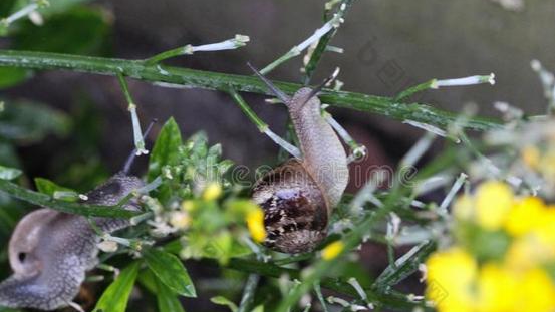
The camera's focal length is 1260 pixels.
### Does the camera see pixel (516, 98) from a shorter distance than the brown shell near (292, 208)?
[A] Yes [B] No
B

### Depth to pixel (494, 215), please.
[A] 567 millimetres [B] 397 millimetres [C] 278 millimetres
C

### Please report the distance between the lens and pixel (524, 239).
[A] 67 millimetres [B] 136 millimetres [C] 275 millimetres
C

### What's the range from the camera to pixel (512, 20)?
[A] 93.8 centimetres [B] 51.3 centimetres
B

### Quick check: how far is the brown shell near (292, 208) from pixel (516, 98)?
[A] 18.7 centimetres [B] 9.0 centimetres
A

